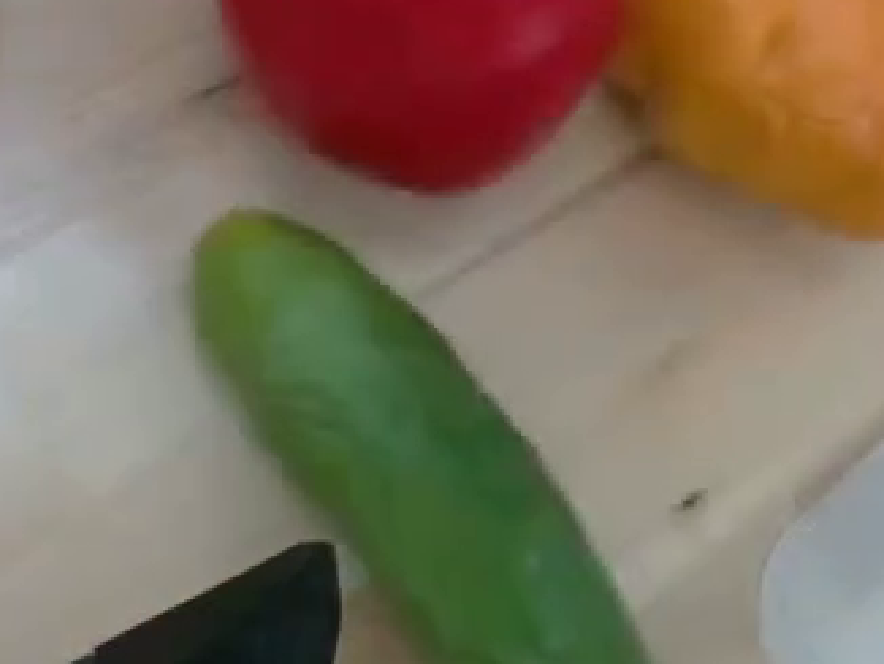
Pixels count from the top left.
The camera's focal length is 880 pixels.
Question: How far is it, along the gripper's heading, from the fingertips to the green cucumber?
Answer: 4.3 cm

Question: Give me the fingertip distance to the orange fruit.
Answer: 11.3 cm

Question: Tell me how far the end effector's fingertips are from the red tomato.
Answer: 8.7 cm

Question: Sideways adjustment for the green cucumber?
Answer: left 2.8 cm

